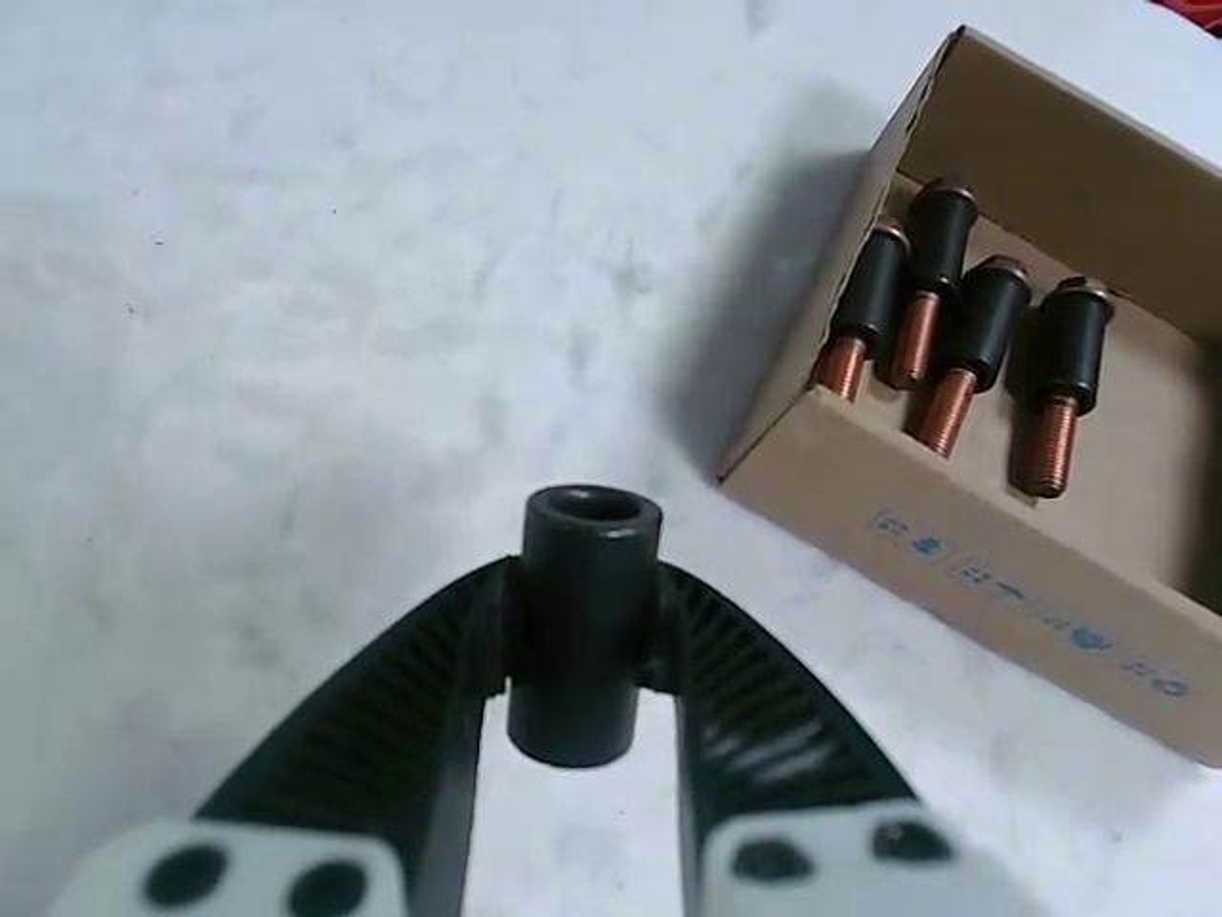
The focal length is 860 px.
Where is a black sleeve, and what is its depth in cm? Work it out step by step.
Position in the image: (581, 633)
Edge pixels: (523, 622), (655, 632)
Apparent span = √((655 - 523)² + (632 - 622)²) = 132 px
Actual span ≈ 1.9 cm
Depth = focal length · actual span / apparent span = 860 · 1.9 / 132 = 12.4 cm
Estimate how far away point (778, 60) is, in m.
0.306
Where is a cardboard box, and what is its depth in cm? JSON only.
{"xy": [957, 554], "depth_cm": 19.4}
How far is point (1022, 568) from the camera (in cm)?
18.5
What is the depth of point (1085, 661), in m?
0.201
